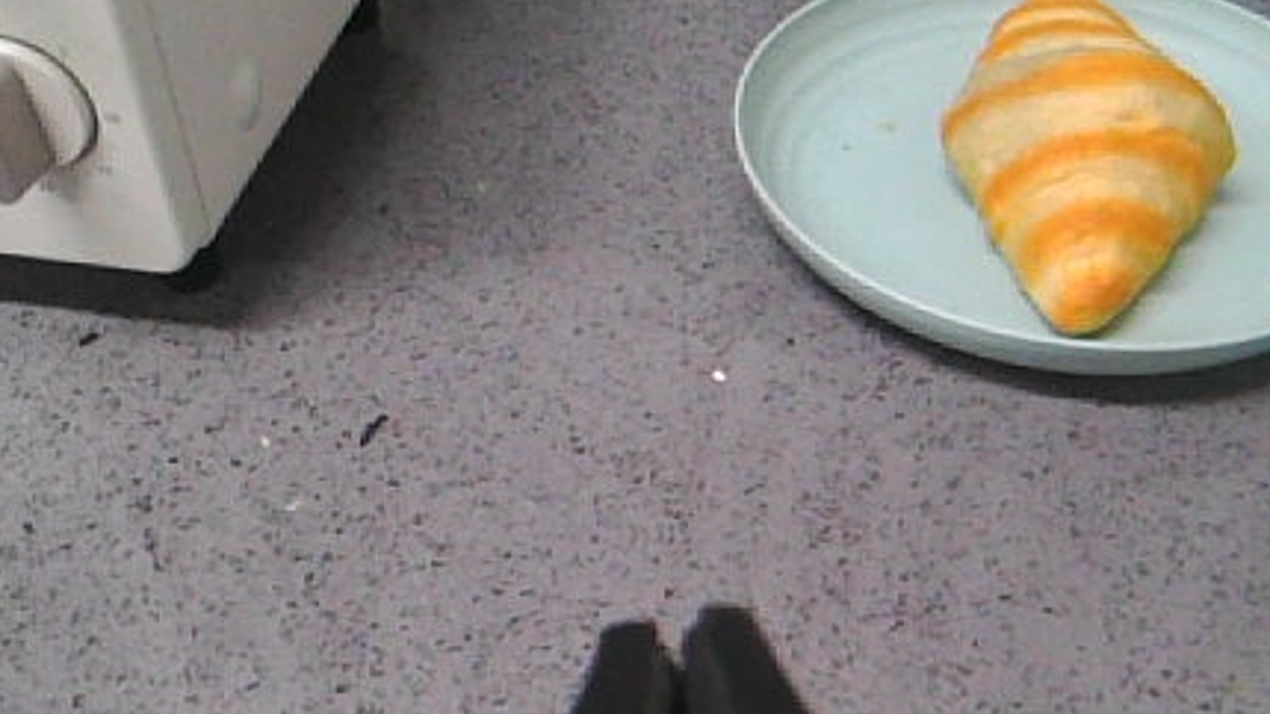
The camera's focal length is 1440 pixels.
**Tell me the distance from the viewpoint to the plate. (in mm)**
roughly 497 millimeters

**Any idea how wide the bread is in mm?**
roughly 84 millimeters

